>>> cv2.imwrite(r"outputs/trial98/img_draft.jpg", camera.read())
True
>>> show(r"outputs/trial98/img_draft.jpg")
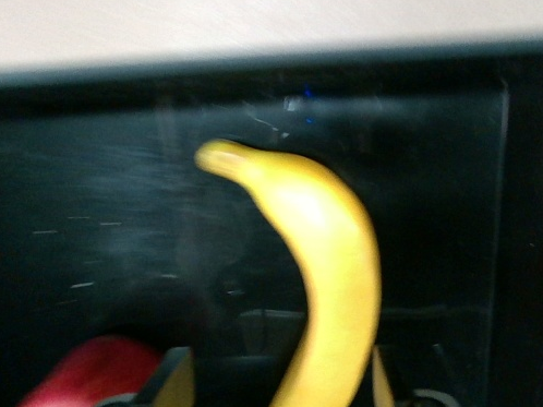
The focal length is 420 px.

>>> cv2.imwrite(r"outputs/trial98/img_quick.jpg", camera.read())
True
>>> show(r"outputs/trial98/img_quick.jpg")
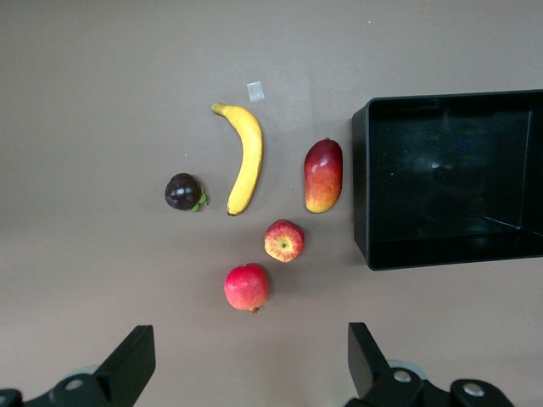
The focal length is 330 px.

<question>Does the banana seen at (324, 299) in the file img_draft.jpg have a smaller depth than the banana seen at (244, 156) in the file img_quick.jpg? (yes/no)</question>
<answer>Yes</answer>
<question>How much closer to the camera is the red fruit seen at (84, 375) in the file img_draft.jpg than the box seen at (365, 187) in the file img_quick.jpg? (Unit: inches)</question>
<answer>11.1</answer>
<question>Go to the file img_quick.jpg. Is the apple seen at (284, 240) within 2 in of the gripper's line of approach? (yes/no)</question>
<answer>Yes</answer>
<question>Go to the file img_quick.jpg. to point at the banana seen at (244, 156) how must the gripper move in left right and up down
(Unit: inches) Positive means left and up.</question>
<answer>[+1.5, +4.4]</answer>
